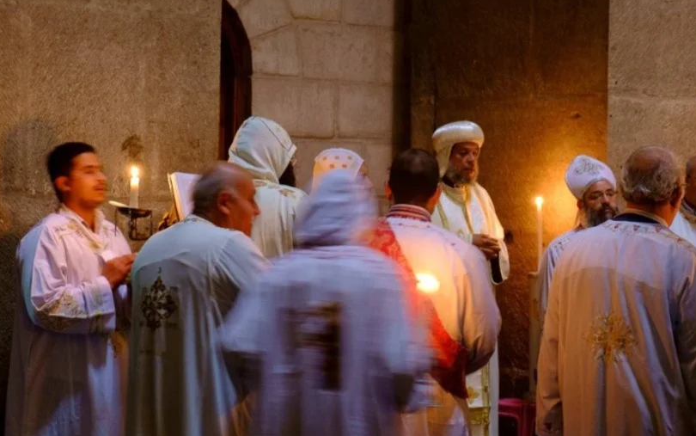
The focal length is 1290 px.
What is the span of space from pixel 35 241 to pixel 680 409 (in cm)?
295

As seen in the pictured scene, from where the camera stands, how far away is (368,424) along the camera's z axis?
4.01 metres

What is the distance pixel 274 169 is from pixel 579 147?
260 cm

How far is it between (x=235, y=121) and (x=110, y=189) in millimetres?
2410

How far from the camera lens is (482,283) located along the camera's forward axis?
5.11 m

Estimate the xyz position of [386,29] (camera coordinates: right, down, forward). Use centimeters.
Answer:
(28, -138, 950)

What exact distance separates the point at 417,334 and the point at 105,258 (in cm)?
254

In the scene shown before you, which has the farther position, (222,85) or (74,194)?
(222,85)

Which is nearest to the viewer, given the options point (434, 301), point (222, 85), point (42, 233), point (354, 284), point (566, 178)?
point (354, 284)

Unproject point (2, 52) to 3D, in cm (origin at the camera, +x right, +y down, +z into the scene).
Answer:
(-172, -82, 650)

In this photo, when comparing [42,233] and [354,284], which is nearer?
[354,284]

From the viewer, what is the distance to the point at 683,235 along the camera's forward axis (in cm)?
712

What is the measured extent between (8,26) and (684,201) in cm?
380

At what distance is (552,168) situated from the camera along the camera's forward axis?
8.51 meters

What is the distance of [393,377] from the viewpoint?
13.0 ft

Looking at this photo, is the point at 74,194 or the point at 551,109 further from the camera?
the point at 551,109

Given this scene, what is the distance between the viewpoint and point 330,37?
933cm

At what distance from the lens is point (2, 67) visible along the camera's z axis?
21.3 ft

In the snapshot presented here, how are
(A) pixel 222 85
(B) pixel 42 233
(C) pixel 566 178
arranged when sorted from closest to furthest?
(B) pixel 42 233, (C) pixel 566 178, (A) pixel 222 85

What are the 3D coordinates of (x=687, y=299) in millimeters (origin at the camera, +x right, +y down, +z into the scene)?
(1322, 317, 4970)

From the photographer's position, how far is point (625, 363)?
507cm

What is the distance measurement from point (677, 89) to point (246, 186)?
402 cm

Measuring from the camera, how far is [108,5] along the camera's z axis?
22.1 ft
